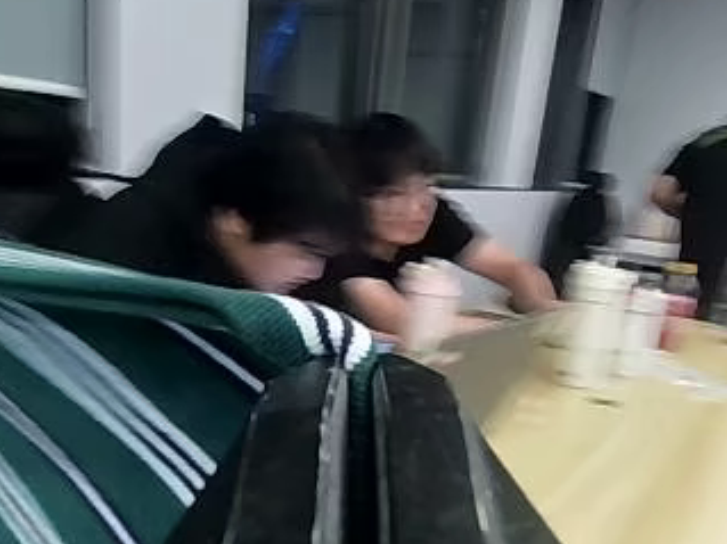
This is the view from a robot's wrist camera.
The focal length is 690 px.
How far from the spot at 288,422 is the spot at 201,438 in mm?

~46 millimeters.

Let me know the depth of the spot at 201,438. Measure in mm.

~113 millimeters.

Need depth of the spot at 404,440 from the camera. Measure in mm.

~70 millimeters.

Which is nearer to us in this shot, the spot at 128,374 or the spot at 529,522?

The spot at 529,522.

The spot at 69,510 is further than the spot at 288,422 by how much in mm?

~55 millimeters.

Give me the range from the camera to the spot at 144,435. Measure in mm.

~119 millimeters.

